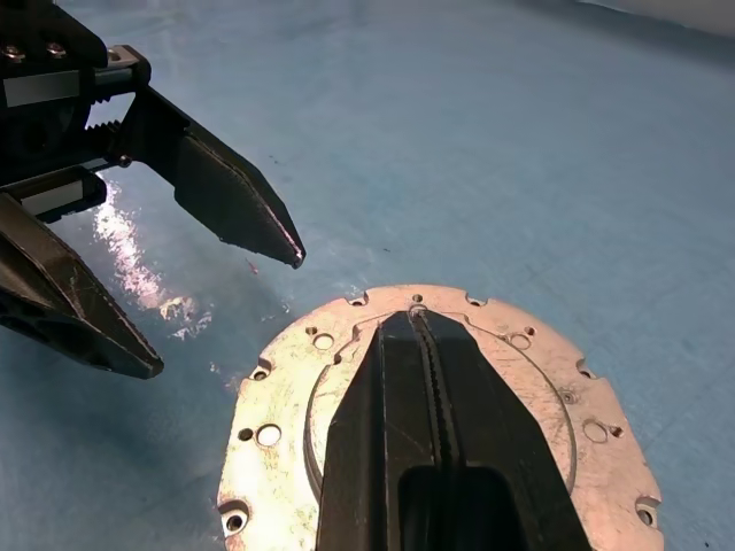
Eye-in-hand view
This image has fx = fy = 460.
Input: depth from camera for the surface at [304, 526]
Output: about 7.8 cm
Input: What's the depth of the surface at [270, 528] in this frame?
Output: about 7.9 cm
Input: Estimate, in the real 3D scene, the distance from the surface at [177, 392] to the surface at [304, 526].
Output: about 8.5 cm
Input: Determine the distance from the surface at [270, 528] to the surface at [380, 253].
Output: about 13.4 cm
